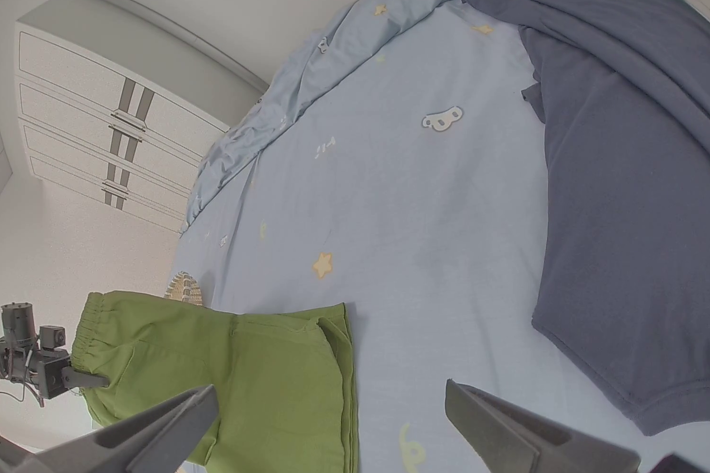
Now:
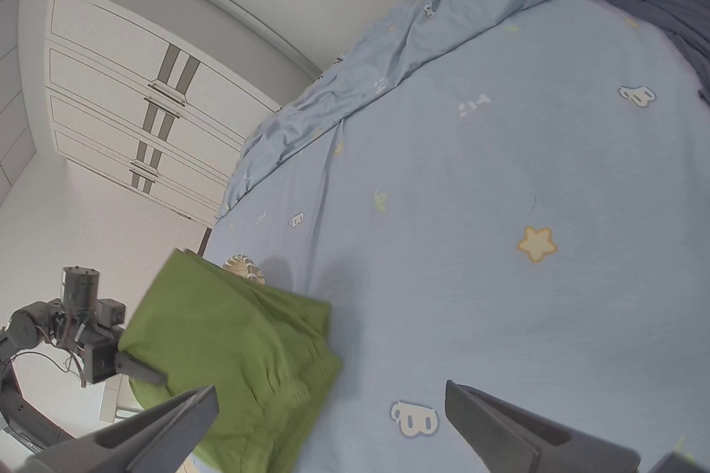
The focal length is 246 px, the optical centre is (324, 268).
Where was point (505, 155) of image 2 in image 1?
[326, 194]
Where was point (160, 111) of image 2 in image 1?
[124, 136]
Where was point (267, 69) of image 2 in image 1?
[218, 91]
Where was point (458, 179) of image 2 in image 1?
[299, 214]
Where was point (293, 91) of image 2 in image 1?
[240, 113]
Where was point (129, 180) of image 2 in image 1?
[102, 198]
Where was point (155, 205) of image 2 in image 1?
[128, 218]
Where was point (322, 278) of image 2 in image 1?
[229, 288]
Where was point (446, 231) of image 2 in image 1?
[285, 255]
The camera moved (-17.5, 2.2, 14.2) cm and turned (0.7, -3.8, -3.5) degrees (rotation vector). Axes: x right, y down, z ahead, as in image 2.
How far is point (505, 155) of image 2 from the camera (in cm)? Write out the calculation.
Match in image 1: (326, 194)
Lens distortion: too large to triangulate
Depth ≈ 22.9 cm
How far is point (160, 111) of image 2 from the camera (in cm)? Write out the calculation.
Match in image 1: (124, 136)
Lens distortion: too large to triangulate
Depth ≈ 113.6 cm
